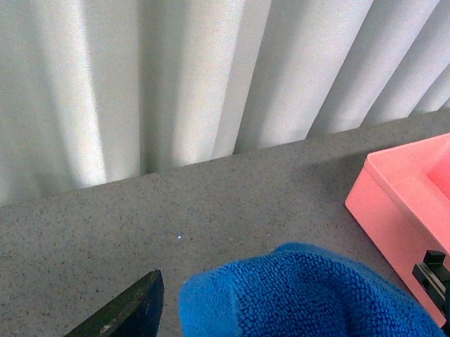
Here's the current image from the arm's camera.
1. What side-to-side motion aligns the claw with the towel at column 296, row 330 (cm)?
0.1 centimetres to the left
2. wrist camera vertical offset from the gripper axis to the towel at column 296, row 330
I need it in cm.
1.2 centimetres down
